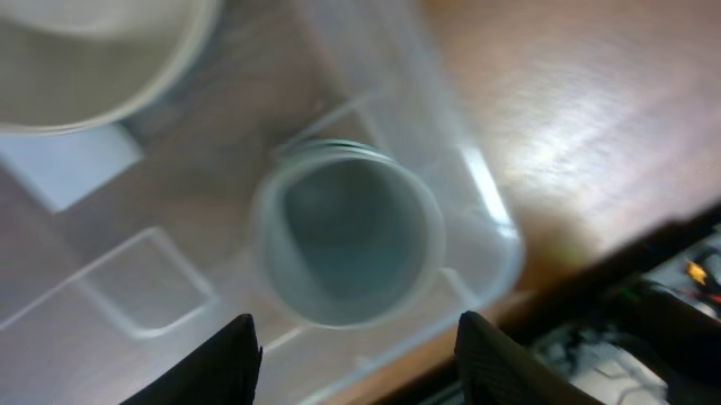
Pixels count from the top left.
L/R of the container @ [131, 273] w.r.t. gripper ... Left
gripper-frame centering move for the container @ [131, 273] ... 6.8 inches left and 3.8 inches down
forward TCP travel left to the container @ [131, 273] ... 6.0 inches
